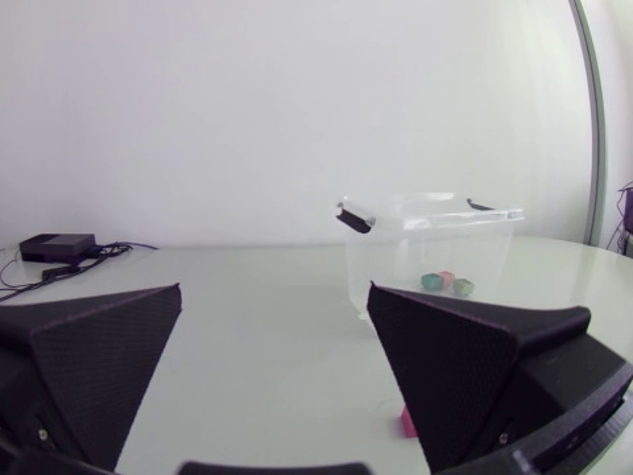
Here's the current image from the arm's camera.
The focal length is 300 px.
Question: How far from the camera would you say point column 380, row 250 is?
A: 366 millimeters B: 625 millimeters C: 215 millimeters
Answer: A

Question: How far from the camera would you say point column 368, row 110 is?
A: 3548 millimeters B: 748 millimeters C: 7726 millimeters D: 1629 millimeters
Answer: B

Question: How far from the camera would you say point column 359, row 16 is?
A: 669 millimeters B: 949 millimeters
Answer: A

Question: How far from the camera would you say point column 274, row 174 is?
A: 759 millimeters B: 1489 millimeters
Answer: A

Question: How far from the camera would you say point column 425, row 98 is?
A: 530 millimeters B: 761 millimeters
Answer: B

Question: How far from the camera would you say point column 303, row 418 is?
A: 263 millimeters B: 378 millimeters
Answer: A

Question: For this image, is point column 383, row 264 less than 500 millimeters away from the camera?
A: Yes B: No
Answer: A

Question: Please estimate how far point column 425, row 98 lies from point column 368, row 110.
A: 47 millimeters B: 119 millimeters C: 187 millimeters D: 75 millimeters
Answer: C

